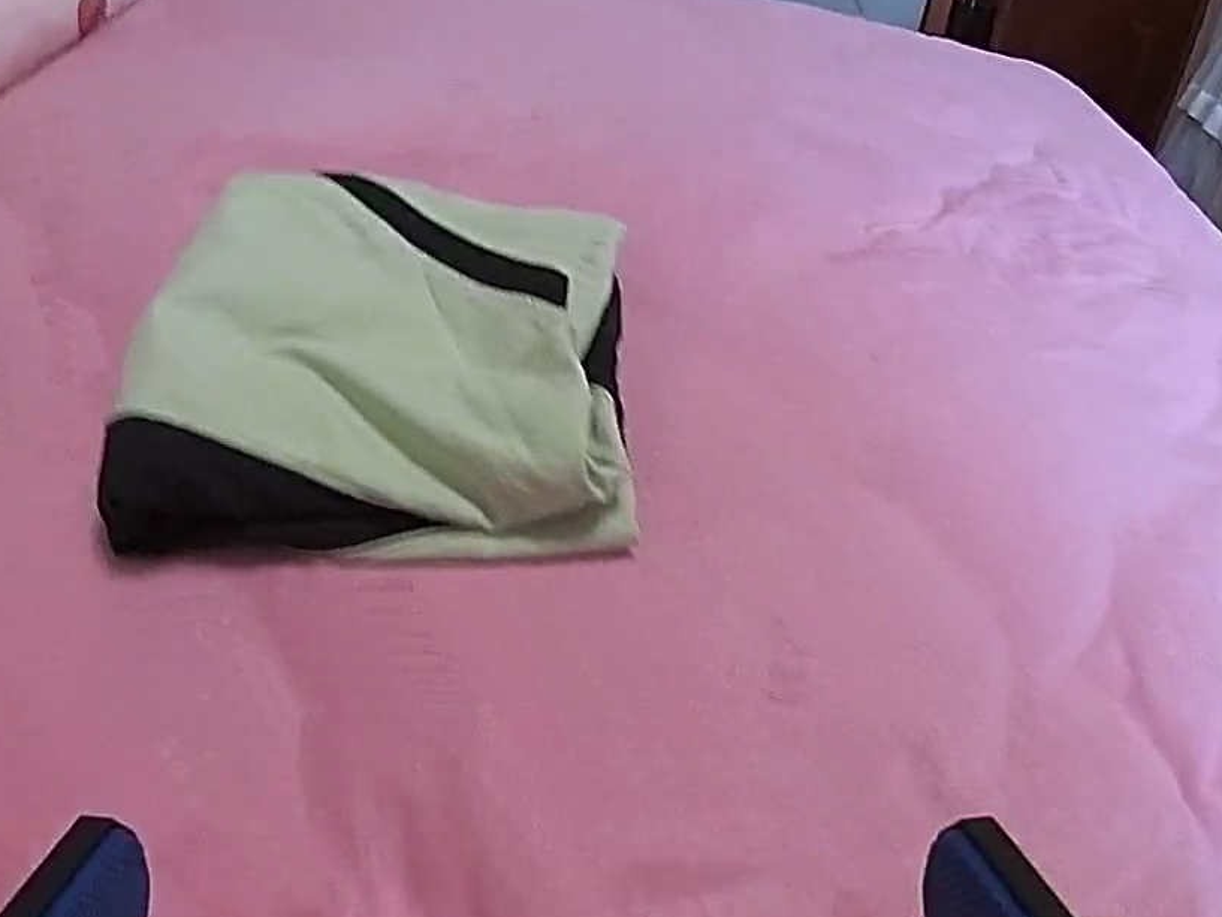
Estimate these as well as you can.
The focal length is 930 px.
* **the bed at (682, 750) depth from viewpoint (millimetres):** 385
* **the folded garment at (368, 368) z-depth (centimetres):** 47
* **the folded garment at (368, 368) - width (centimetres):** 26
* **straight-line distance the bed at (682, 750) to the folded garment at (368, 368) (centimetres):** 25
